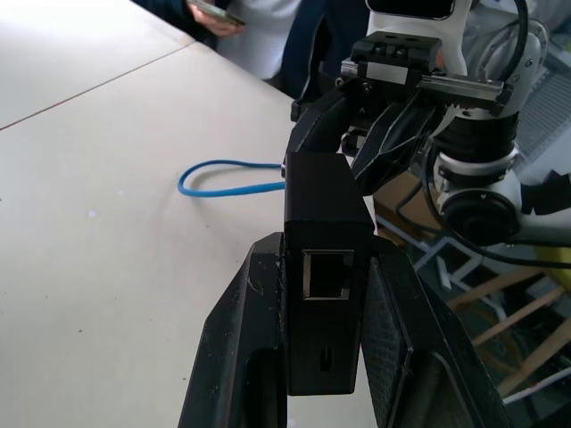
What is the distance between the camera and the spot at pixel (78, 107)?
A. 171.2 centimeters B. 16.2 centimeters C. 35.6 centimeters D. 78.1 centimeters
C
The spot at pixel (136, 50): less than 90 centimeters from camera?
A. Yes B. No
A
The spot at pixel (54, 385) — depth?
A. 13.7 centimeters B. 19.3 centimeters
B
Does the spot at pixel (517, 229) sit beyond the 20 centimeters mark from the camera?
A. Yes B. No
A
